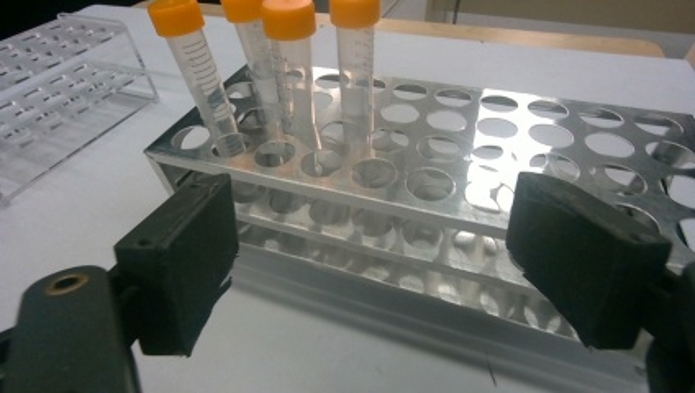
Looking through the camera, the spot at [151, 89] is about 335 mm away.
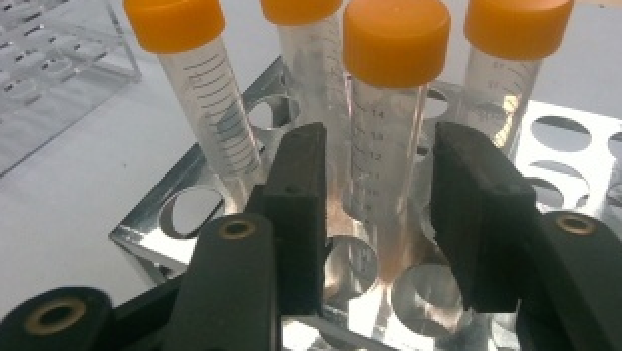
Looking through the camera, the spot at [299, 107] is about 123 mm away.
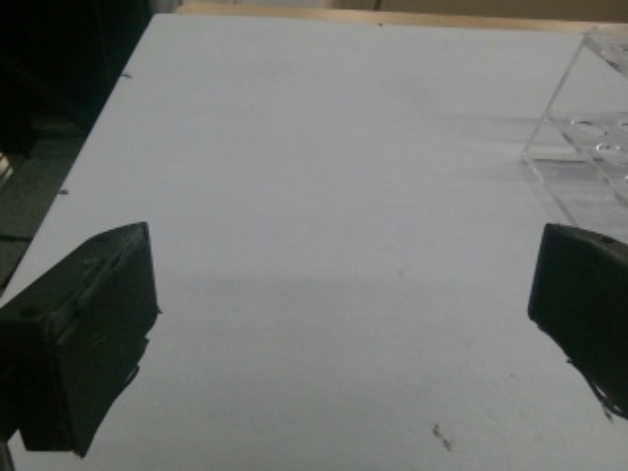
Looking through the camera, the spot at [254, 93] is about 280 mm away.
